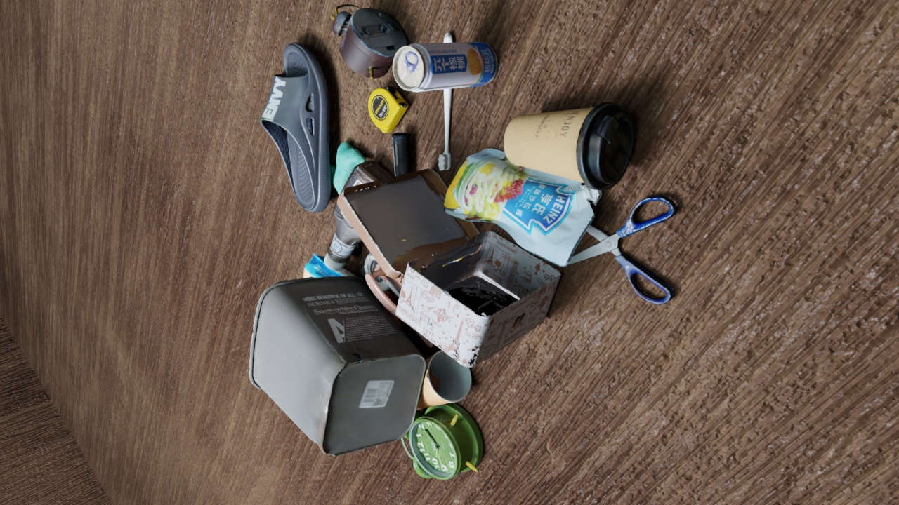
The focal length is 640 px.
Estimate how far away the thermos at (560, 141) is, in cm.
71.6
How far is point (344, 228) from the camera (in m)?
0.985
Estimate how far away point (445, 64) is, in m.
0.740
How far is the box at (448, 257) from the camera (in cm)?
82.0
